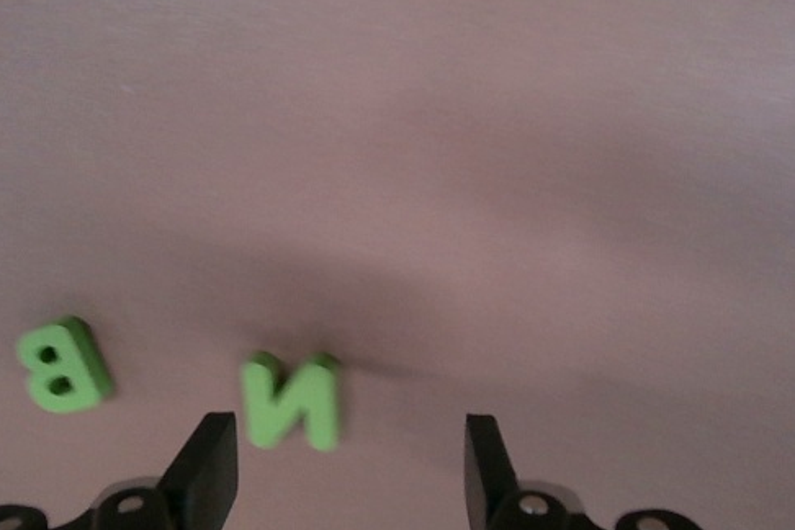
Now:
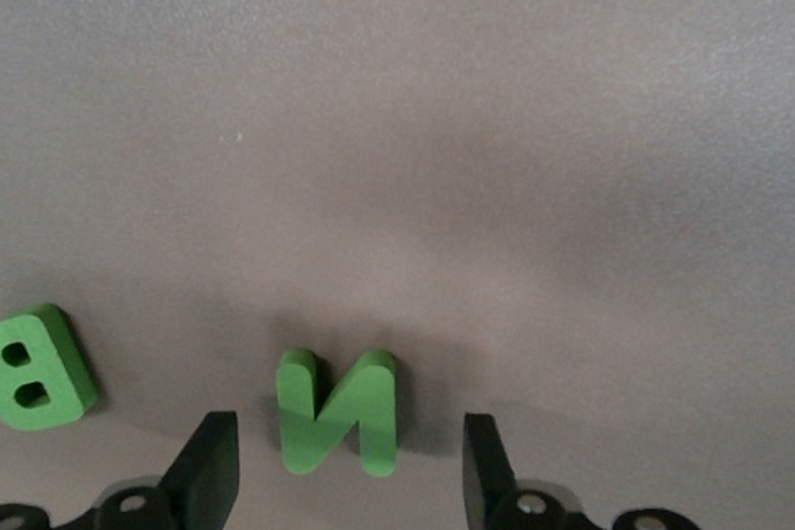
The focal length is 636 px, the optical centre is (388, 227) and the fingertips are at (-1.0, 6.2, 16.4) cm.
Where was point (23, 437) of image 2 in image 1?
[55, 418]
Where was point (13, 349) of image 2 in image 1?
[46, 351]
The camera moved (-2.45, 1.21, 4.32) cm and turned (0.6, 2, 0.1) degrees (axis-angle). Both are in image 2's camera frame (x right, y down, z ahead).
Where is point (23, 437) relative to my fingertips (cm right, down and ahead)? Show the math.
Same point in image 1: (55, 418)
Lens distortion: small
With the camera's turn undone = (55, 418) rotated by (-0.6, -2, -0.1) degrees = (25, 430)
Disparity in y = 430 − 437 = -7 px, too small to triangulate
Depth by eye ≈ 17.8 cm
Right of the camera = (x − centre x) × depth ÷ focal length = (23 − 388) × 17.8 ÷ 636 = -10.2 cm
Down from the camera = (y − centre y) × depth ÷ focal length = (437 − 227) × 17.8 ÷ 636 = 5.9 cm
Offset = (right, down, depth) − fingertips = (-10.2, 5.9, 17.8) − (-1.0, 6.2, 16.4) = (-9.2, -0.3, 1.4) cm
Would closing now pinch that exact spot? no
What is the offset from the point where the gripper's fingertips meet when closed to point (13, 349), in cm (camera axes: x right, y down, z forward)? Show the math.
Same point in image 1: (46, 351)
Lens distortion: small
With the camera's turn undone = (46, 351) rotated by (-0.6, -2, -0.1) degrees = (16, 361)
Disparity in y = 361 − 349 = 12 px
Pixels from centre = 361 − 227 = 134 px
Depth = (focal length × move down − pixels from centre × move ahead) ÷ disparity = (636 × 1.21 − 134 × 4.32) ÷ 12 = (769.56 − 578.88) ÷ 12 = 190.68 ÷ 12 = 15.9 cm
Right of the camera = (x − centre x) × depth ÷ focal length = (13 − 388) × 15.9 ÷ 636 = -9.4 cm
Down from the camera = (y − centre y) × depth ÷ focal length = (349 − 227) × 15.9 ÷ 636 = 3.0 cm
Offset = (right, down, depth) − fingertips = (-9.4, 3.0, 15.9) − (-1.0, 6.2, 16.4) = (-8.4, -3.2, -0.5) cm
Would closing now pinch that exact spot? no
